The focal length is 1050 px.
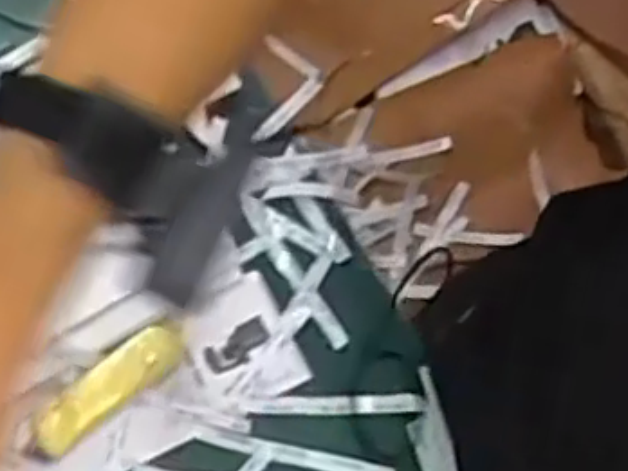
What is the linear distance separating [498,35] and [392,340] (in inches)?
16.62

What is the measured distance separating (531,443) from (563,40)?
56.4 cm

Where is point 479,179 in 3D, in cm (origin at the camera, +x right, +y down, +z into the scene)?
(14.8, -5.1, 95.7)

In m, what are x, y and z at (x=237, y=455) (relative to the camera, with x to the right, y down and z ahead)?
(-0.047, 0.132, 0.643)

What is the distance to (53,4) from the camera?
723 mm

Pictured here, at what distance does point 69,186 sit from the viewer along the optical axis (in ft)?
1.141

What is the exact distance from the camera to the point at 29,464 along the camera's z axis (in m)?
0.615

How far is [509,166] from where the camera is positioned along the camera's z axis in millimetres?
967

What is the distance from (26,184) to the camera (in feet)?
1.122

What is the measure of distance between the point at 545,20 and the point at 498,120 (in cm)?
11.0

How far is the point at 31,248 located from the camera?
34.3 centimetres

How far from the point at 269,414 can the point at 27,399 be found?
14.5 centimetres

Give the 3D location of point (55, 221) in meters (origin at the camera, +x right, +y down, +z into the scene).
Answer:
(-0.086, -0.005, 0.346)

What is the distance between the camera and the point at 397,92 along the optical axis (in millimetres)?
942

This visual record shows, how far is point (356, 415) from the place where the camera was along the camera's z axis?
2.171 ft

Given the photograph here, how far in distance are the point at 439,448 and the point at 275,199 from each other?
0.189 m

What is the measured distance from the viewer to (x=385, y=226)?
0.897m
